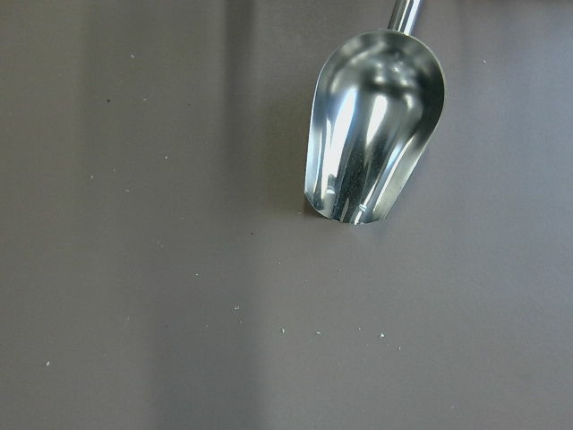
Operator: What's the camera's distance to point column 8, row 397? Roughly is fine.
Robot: About 34 cm
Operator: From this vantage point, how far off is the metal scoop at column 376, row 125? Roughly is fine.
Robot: About 32 cm
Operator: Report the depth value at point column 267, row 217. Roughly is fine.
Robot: About 34 cm
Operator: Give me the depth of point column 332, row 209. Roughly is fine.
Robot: About 33 cm
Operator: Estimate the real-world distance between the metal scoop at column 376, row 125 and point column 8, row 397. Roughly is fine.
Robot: About 37 cm
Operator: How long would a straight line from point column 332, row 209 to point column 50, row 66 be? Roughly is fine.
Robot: About 27 cm
